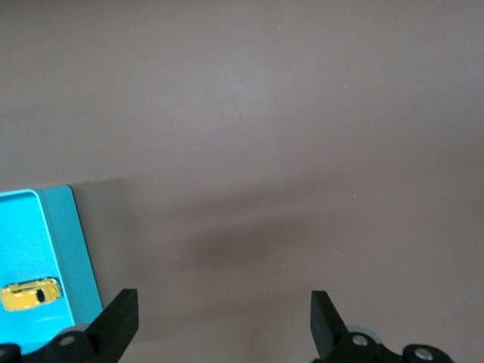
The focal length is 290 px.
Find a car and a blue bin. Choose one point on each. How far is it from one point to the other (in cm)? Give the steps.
Car: at (31, 294), depth ≈ 54.5 cm
Blue bin: at (42, 243), depth ≈ 55.3 cm
Gap across the image ≈ 9.5 cm
Depth gap = 55.3 - 54.5 = 0.8 cm
Straight-line distance = sqrt(gap across the image^2 + depth gap^2) = sqrt(9.5^2 + 0.8^2) = 9.5 cm
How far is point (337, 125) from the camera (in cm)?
52.5
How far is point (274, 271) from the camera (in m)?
0.57
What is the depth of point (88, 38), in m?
0.49
